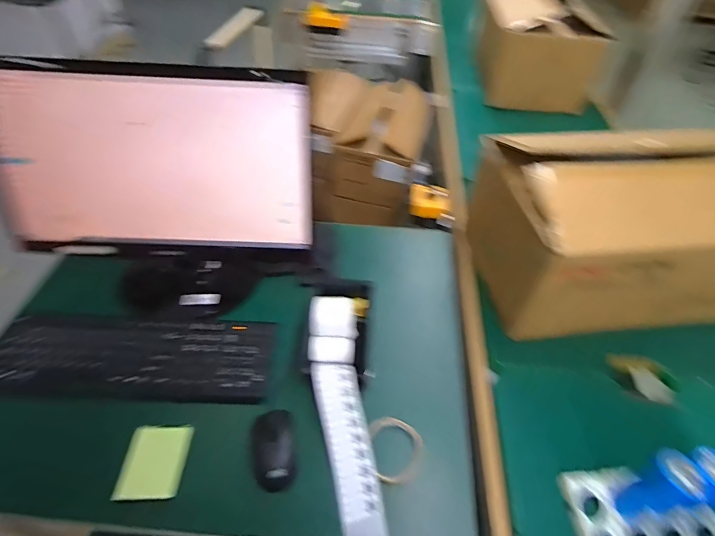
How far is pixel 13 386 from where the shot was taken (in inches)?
26.08

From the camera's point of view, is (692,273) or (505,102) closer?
(692,273)

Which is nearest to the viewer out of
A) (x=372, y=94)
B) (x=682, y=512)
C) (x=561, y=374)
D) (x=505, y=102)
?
(x=682, y=512)

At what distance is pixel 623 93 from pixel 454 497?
4.152ft

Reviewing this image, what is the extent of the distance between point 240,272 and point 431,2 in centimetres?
191.6

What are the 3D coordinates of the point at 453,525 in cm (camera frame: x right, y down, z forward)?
(16.6, 43.9, 71.6)

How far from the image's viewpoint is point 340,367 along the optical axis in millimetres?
661

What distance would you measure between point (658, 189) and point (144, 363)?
0.833 m

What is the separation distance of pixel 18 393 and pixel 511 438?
80.1 cm

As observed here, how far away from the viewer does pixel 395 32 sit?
67.86 inches

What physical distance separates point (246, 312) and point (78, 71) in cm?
47.0

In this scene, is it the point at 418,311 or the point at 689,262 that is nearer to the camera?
the point at 689,262

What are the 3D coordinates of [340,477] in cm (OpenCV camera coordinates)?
(-2.3, 29.5, 59.4)

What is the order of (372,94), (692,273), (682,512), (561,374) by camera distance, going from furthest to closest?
(372,94) > (561,374) > (692,273) > (682,512)

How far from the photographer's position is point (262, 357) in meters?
0.700

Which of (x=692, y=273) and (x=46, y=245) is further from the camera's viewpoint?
(x=46, y=245)

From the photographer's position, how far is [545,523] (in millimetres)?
631

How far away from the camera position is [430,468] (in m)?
0.781

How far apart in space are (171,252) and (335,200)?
843mm

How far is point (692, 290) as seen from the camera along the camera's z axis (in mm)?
619

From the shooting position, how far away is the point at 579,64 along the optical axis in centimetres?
112.2

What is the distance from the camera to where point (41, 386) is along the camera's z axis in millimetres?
667

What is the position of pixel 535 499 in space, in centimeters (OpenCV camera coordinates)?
(28.5, 36.6, 65.4)
